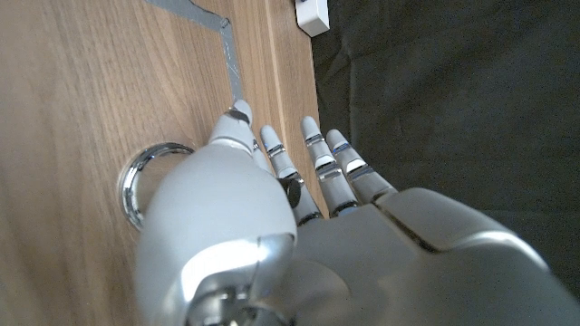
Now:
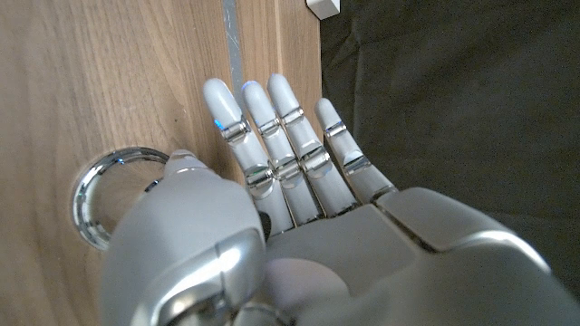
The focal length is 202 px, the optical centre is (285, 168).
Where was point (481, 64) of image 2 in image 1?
[469, 71]
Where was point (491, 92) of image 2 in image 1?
[481, 96]
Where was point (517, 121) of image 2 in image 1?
[508, 122]
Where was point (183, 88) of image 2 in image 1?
[191, 123]
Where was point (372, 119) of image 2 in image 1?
[369, 129]
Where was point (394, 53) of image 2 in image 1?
[385, 65]
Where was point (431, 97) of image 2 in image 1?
[425, 104]
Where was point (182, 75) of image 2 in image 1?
[189, 111]
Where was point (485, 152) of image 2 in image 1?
[481, 153]
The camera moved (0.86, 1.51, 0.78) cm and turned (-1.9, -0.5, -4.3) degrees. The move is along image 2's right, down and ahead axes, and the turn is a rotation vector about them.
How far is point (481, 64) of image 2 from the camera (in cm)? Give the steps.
Match in image 1: (469, 71)
Lens distortion: small, but non-square pixels can throw off triangulation
Depth ≈ 31.7 cm
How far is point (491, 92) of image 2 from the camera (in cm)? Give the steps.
Match in image 1: (481, 96)
Lens distortion: small, but non-square pixels can throw off triangulation
Depth ≈ 31.7 cm
